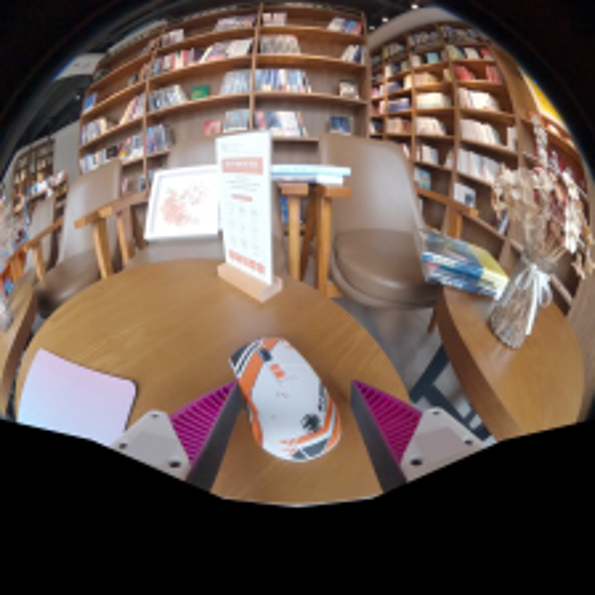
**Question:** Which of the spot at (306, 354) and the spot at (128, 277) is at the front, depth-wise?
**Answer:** spot at (306, 354)

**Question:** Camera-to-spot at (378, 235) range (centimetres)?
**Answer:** 82

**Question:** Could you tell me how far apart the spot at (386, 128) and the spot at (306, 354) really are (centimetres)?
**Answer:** 351

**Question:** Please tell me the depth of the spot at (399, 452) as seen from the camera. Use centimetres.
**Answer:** 7

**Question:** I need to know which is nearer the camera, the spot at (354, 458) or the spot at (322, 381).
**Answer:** spot at (354, 458)

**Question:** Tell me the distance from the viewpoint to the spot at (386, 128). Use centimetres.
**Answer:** 245

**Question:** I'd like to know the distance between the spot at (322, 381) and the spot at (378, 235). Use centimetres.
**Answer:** 74

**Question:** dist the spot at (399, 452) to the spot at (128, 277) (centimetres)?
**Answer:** 46

